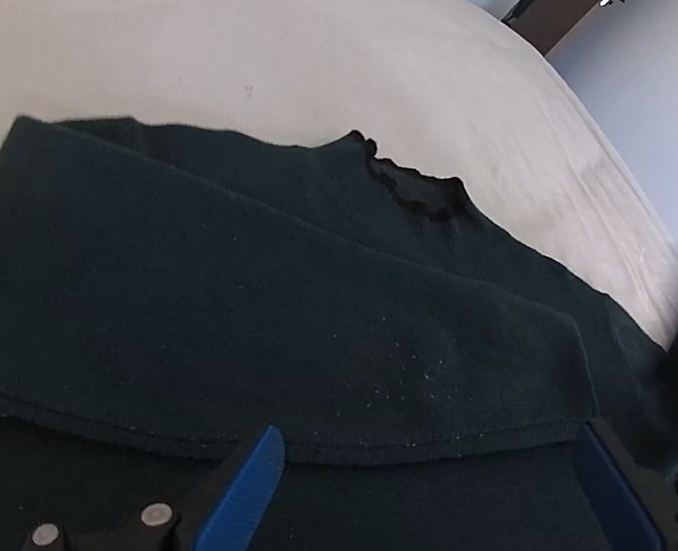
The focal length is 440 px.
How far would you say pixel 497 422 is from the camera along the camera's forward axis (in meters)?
0.205

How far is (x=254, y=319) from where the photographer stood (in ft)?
0.589

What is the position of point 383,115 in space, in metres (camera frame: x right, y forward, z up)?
(0.036, 0.390, 0.148)

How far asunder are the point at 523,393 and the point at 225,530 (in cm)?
19.2

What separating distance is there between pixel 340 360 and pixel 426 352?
4.8cm

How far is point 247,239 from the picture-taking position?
20.3 centimetres

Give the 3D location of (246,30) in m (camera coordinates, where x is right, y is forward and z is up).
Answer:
(-0.102, 0.383, 0.239)

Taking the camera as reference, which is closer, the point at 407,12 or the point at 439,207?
the point at 439,207

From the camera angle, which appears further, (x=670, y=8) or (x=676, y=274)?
(x=670, y=8)

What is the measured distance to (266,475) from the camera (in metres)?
0.104

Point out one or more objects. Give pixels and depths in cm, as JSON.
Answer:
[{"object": "white bed", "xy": [141, 25], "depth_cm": 31.7}, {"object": "dark green knit sweater", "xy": [256, 326], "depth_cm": 17.8}]

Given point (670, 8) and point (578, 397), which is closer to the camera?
point (578, 397)

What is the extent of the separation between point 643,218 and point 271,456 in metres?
0.754

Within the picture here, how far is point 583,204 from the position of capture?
0.508 metres

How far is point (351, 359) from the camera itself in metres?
0.191

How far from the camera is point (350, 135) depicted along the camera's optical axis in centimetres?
30.4

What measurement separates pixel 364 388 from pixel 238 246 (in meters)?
0.085

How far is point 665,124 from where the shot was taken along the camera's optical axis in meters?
1.332
